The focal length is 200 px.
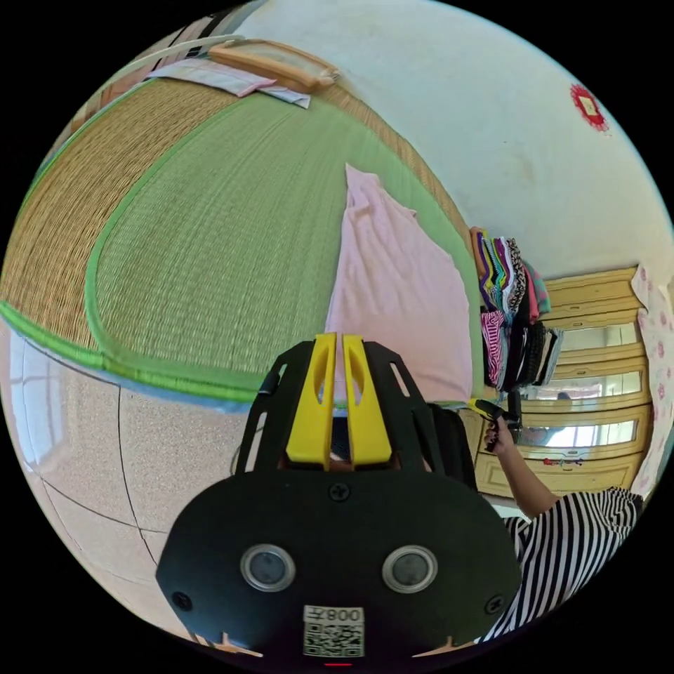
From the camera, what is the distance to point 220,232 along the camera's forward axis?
0.196m

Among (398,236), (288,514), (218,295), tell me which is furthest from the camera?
(398,236)

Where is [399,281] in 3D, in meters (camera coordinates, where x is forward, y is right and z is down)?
(0.414, 0.131, -0.136)

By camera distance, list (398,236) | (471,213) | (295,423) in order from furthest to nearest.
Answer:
(471,213) > (398,236) > (295,423)

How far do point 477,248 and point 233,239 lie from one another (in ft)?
4.527

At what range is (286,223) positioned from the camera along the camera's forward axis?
25.7 cm

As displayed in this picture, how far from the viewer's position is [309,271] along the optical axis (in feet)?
0.917

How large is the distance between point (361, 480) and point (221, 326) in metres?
0.211

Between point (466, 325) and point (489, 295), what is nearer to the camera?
point (466, 325)

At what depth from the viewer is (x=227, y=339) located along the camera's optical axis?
20.2cm

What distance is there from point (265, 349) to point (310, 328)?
0.070 meters

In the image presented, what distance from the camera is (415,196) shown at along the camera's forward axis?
0.552 m

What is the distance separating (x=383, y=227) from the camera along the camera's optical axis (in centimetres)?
39.7

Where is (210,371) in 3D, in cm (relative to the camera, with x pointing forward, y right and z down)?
(18.8, -13.9, 3.0)

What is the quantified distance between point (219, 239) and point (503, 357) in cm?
160.4

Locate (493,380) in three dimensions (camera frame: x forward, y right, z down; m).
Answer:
(0.866, 0.822, 0.196)

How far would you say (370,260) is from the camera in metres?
0.357

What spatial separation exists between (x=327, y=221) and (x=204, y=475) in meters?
1.010

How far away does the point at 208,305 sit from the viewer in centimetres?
19.0

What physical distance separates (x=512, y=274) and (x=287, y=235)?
1281 millimetres

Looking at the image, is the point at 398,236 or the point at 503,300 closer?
the point at 398,236

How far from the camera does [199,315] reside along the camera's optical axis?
0.600 feet
